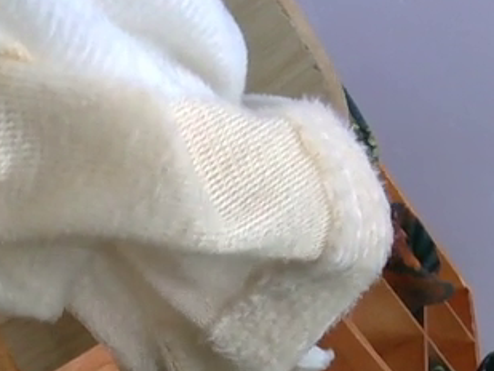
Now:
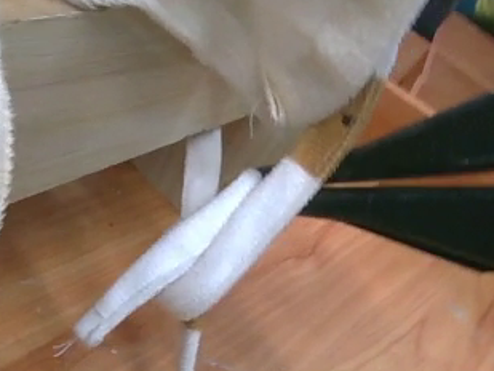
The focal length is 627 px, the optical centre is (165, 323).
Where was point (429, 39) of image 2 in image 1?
hidden
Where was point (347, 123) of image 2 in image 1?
moved
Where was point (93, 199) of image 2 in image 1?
out of view
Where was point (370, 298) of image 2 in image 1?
out of view
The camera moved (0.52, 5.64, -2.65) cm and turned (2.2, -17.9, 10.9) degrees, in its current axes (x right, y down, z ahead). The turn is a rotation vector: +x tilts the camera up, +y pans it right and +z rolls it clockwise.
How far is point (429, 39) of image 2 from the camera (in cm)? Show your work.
Match in image 1: hidden, so can't triangulate
Estimated depth ≈ 39.7 cm
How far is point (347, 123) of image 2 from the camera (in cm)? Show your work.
Match in image 1: it moved, so can't triangulate
Estimated depth ≈ 14.9 cm
